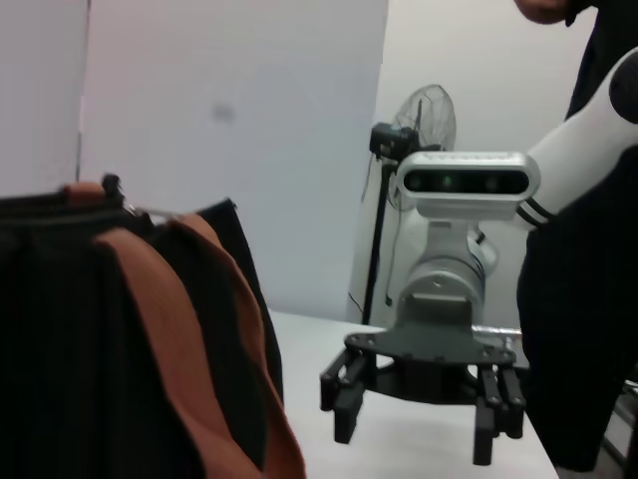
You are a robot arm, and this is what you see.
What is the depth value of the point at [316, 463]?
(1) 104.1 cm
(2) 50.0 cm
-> 2
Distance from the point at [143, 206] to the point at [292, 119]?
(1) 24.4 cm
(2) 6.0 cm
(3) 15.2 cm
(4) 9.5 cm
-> 1
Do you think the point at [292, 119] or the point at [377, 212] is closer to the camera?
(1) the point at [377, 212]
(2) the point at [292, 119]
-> 2
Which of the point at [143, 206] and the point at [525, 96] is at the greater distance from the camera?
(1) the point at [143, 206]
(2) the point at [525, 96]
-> 2
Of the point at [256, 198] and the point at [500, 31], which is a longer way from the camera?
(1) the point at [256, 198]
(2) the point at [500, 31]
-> 2
